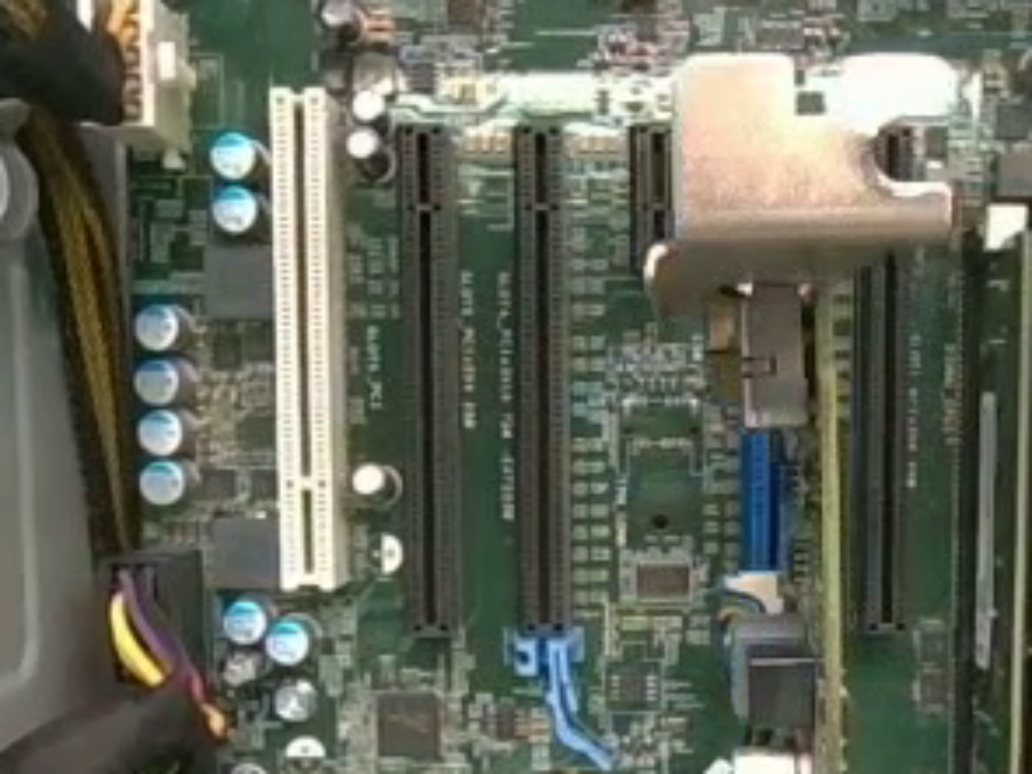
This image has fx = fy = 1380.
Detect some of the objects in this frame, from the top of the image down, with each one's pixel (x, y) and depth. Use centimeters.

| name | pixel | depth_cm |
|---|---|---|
| black PCIe slot | [648, 145] | 24.0 |
| black PCIe slot | [425, 159] | 24.3 |
| blue capacitor | [239, 159] | 23.9 |
| white PCI slot | [309, 264] | 23.5 |
| black PCIe slot | [540, 292] | 24.5 |
| black PCIe slot | [879, 292] | 24.6 |
| blue capacitor | [162, 327] | 24.2 |
| blue capacitor | [162, 379] | 24.3 |
| blue capacitor | [162, 481] | 24.4 |
| blue capacitor | [246, 621] | 24.7 |
| blue capacitor | [288, 642] | 24.7 |

